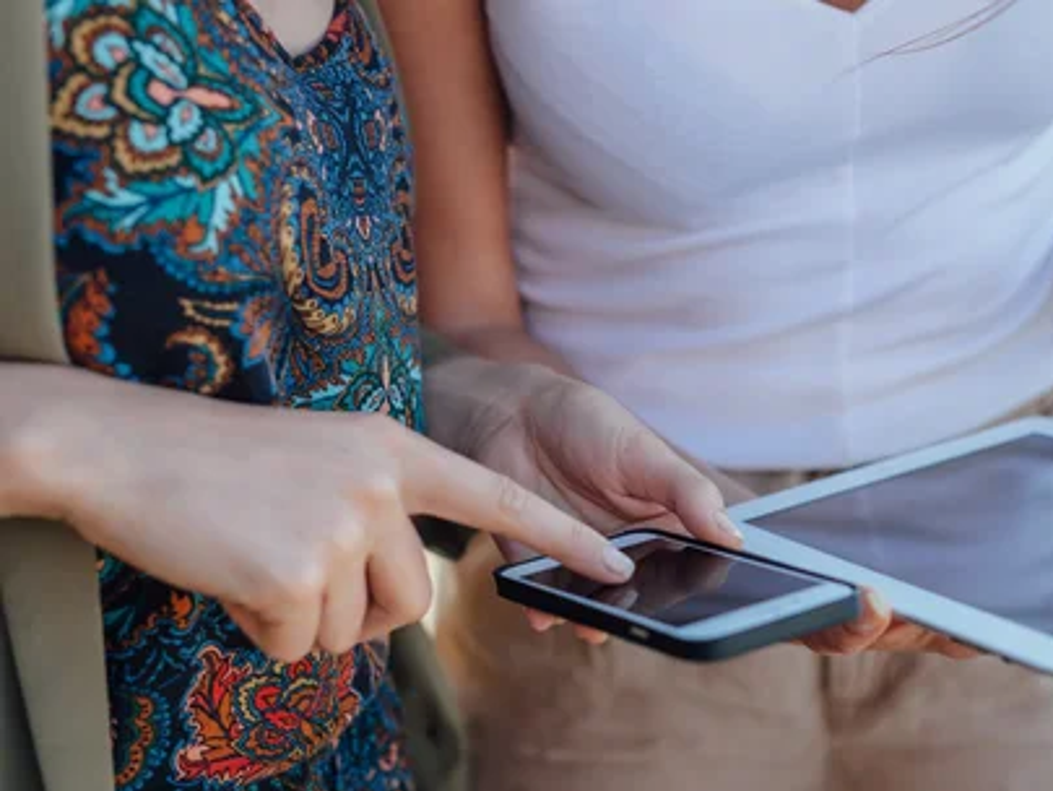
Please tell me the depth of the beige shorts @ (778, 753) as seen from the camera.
Around 1.240 m.
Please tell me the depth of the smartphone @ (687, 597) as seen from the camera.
Around 1.008 m.
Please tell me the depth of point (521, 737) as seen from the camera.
Around 1.260 m.
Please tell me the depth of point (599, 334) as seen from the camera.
Around 1.240 m.
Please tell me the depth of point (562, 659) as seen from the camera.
Around 1.240 m.
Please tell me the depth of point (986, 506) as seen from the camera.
Around 1.147 m.
